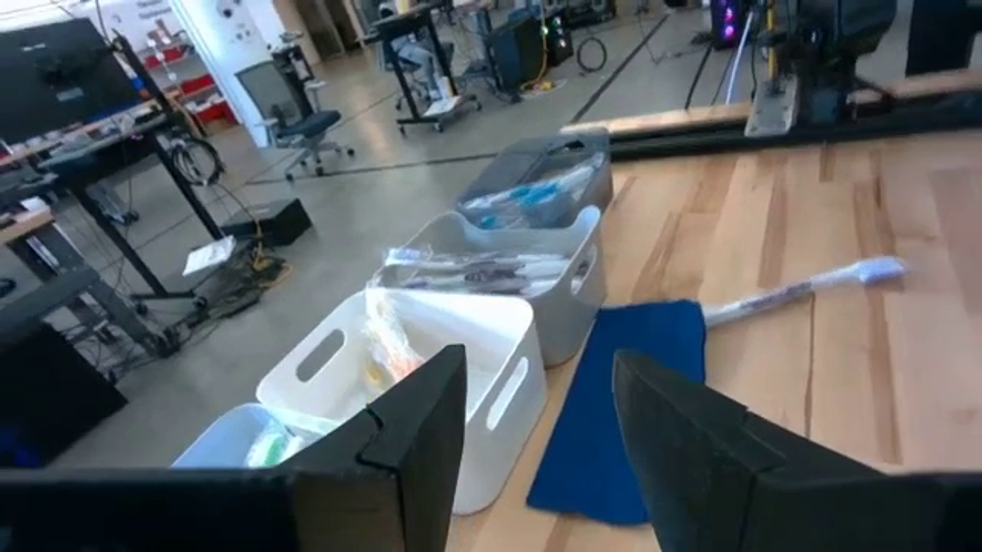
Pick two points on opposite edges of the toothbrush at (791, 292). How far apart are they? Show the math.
True size ≈ 15.5 cm
Opposite edges: (705, 315), (902, 263)
Size in pixels = √((902 − 705)² + (315 − 263)²) = 204 px
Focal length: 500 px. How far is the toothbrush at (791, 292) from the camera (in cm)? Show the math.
Depth = focal length × true size / size in pixels = 500 × 15.5 / 204 = 38.0 cm
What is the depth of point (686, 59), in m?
3.989
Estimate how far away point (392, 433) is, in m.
0.067
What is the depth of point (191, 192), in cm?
310.3
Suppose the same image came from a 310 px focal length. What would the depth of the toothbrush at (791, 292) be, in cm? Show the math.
Depth = focal length × true size / size in pixels = 310 × 15.5 / 204 = 23.6 cm
